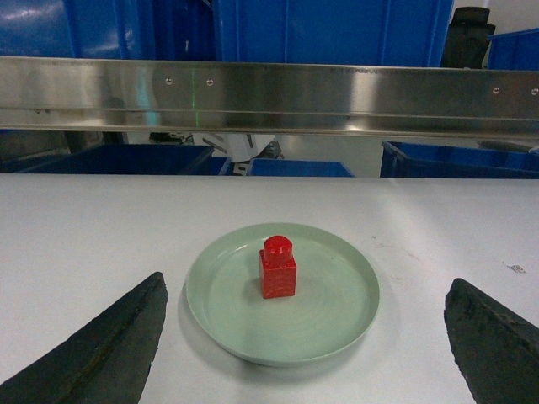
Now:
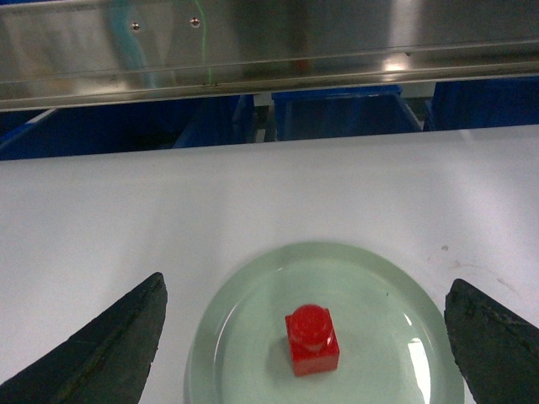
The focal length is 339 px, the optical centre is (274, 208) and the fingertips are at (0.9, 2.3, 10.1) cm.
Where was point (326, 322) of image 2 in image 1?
[289, 247]
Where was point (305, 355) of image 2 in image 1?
[273, 270]
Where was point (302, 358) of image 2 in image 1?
[271, 272]
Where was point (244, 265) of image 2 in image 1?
[228, 233]
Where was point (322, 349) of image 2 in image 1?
[286, 263]
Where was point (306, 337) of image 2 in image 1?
[274, 253]
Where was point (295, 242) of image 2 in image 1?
[267, 222]
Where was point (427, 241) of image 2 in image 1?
[361, 233]
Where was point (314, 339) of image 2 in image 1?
[280, 255]
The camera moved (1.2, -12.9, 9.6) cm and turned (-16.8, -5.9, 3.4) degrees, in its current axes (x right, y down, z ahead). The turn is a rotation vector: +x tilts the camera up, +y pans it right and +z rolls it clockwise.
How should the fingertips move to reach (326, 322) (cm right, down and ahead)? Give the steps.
In image 1: (289, 247)
Lens distortion: small
Without the rotation = (289, 247) rotated by (16.8, 5.9, -3.4) degrees = (324, 145)
Parallax in y = 145 - 322 = -177 px
Pixels from centre = 145 - 208 = -63 px
Depth = (focal length × move down - pixels from centre × move ahead) / parallax = (339 × (-12.9) - (-63) × 9.6) / (-177) = (-4373.1 - (-604.8)) / (-177) = -3768.3 / (-177) = 21.3 cm
Right of the camera = (x - centre x) × depth / focal length = (326 - 274) × 21.3 / 339 = 3.3 cm
Down from the camera = (y - centre y) × depth / focal length = (322 - 208) × 21.3 / 339 = 7.2 cm
From the fingertips = (right, down, depth) - fingertips = (3.3, 7.2, 21.3) - (0.9, 2.3, 10.1) = (2.4, 4.9, 11.2) cm
Between the fingers? no
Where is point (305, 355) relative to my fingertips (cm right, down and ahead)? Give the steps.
In image 1: (273, 270)
Lens distortion: small
Without the rotation = (273, 270) rotated by (16.8, 5.9, -3.4) degrees = (309, 169)
Parallax in y = 169 - 355 = -186 px
Pixels from centre = 169 - 208 = -39 px
Depth = (focal length × move down - pixels from centre × move ahead) / parallax = (339 × (-12.9) - (-39) × 9.6) / (-186) = (-4373.1 - (-374.4)) / (-186) = -3998.7 / (-186) = 21.5 cm
Right of the camera = (x - centre x) × depth / focal length = (305 - 274) × 21.5 / 339 = 2.0 cm
Down from the camera = (y - centre y) × depth / focal length = (355 - 208) × 21.5 / 339 = 9.3 cm
From the fingertips = (right, down, depth) - fingertips = (2.0, 9.3, 21.5) - (0.9, 2.3, 10.1) = (1.1, 7.0, 11.4) cm
Between the fingers? no
